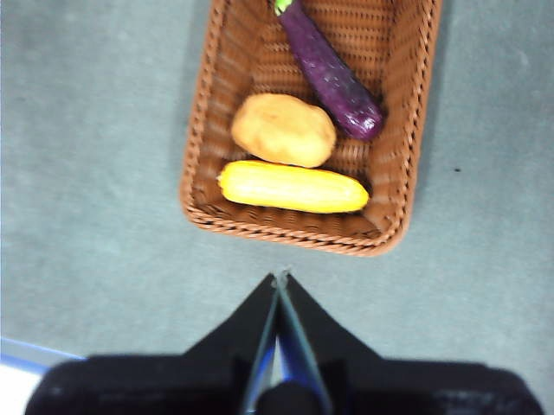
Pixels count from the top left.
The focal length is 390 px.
line length the spot at [143, 152] to the basket at pixel [200, 130]:
105 millimetres
the bench at pixel [96, 173] depth value:
407 millimetres
the basket at pixel [200, 130] range from camera:
330 millimetres
range the bench at pixel [96, 173] to the spot at [358, 46]:
296 millimetres
